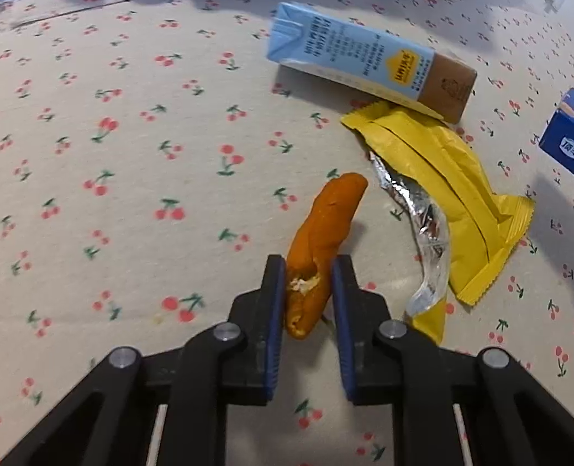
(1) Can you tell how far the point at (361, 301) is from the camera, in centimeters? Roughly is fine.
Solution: Depth: 10 centimeters.
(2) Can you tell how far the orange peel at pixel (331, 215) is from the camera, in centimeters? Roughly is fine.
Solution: Depth: 13 centimeters.
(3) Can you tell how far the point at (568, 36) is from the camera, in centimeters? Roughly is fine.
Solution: Depth: 34 centimeters.
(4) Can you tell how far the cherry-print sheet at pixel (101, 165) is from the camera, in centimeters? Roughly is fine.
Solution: Depth: 16 centimeters.
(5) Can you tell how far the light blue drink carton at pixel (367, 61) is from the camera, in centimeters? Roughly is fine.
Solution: Depth: 16 centimeters.
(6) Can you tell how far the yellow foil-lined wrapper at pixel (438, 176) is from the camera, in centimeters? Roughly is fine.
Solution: Depth: 16 centimeters.
